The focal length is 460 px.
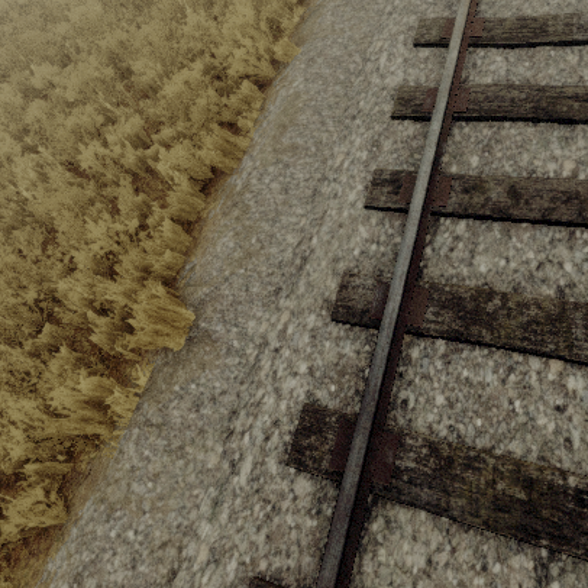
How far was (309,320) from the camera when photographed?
3535 millimetres

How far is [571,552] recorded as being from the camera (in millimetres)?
2400

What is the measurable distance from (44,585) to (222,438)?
5.36ft

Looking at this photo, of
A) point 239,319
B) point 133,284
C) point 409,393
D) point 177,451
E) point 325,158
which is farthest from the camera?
point 133,284

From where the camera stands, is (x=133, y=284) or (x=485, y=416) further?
(x=133, y=284)

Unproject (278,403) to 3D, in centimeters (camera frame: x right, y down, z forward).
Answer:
(-8, 73, 337)

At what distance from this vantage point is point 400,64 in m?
4.29

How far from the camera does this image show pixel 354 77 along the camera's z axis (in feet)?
15.3

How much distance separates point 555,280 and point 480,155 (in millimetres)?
1235

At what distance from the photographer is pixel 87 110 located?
6.03 meters

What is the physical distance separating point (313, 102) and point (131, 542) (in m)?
4.06

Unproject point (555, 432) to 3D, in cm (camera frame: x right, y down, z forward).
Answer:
(154, 80, 266)

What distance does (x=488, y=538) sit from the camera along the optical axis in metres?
2.60

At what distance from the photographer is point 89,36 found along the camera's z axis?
6.80m

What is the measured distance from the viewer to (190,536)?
3.38 meters

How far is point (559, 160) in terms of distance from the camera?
10.8 feet

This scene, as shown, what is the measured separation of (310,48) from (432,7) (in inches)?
57.1

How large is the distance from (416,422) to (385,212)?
1629 millimetres

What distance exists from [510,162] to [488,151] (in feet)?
0.69

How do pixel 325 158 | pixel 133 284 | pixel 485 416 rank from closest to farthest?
1. pixel 485 416
2. pixel 325 158
3. pixel 133 284

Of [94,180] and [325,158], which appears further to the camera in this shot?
[94,180]

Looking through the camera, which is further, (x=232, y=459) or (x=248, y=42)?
(x=248, y=42)

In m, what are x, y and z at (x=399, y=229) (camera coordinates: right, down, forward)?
(0.84, -0.52, 3.56)
